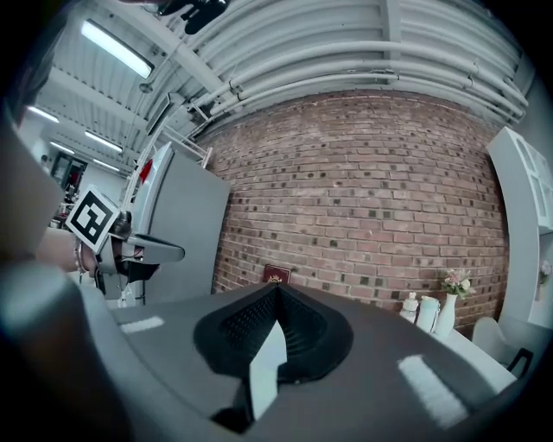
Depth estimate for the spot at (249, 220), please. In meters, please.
0.926 meters
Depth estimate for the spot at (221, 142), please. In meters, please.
1.398 meters
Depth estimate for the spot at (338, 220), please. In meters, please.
0.672 meters
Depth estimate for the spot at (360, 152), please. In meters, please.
0.684 meters
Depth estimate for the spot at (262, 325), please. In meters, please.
0.083 meters
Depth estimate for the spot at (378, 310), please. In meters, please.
0.056 meters
